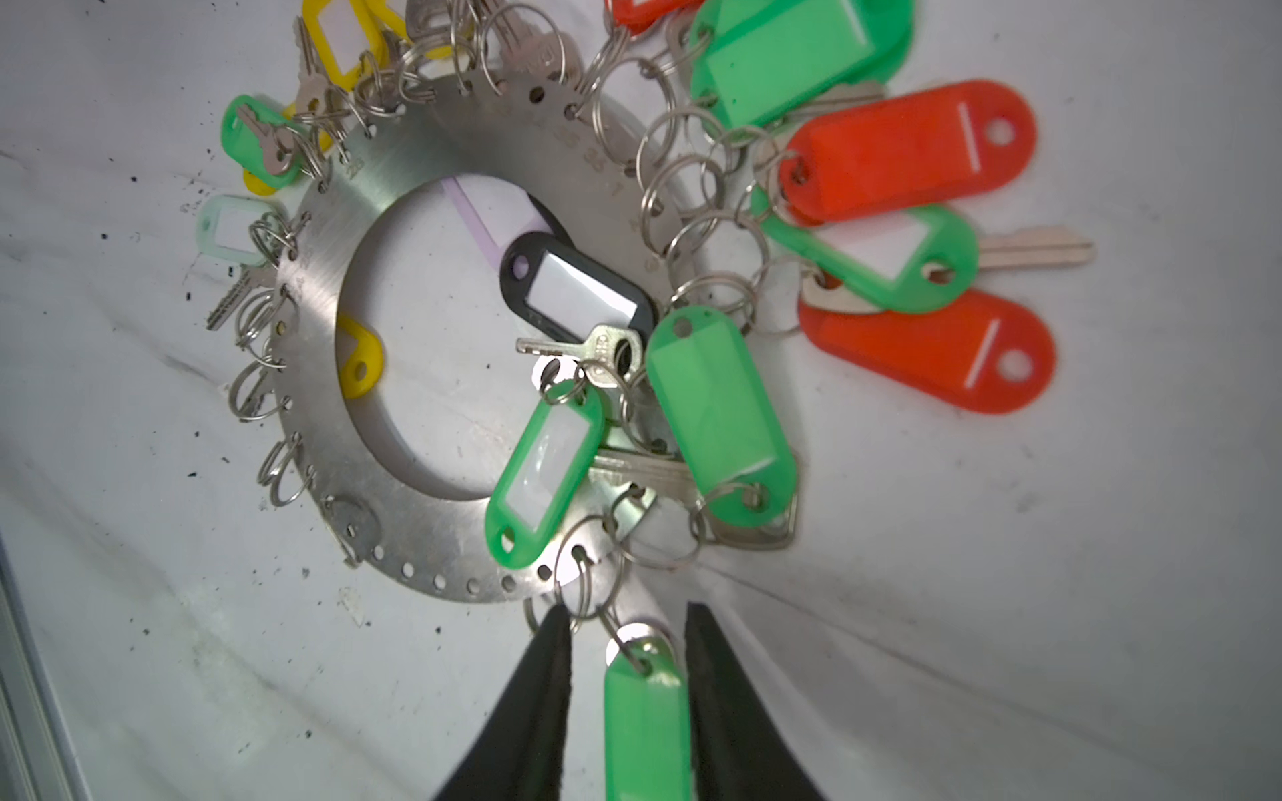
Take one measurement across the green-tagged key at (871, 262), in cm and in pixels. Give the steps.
Physical size ≈ 1.9 cm
Opposite edges: (869, 217), (874, 304)
Apparent size = √((874 - 869)² + (304 - 217)²) = 87 px
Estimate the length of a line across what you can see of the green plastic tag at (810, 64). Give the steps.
Physical size ≈ 4.6 cm
Opposite edges: (693, 64), (901, 64)
Apparent size = 901 - 693 = 208 px
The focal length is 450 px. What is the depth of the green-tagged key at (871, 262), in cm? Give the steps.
Distance from the camera = focal length × physical size / apparent size = 450 × 1.9 / 87 = 9.8 cm
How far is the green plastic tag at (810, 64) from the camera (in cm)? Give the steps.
Distance from the camera = focal length × physical size / apparent size = 450 × 4.6 / 208 = 10.0 cm
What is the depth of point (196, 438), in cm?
17.6
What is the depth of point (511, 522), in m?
0.119
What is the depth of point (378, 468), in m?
0.139
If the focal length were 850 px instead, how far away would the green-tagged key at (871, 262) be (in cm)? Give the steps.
Distance from the camera = focal length × physical size / apparent size = 850 × 1.9 / 87 = 18.6 cm
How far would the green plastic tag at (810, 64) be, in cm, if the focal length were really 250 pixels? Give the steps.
Distance from the camera = focal length × physical size / apparent size = 250 × 4.6 / 208 = 5.5 cm
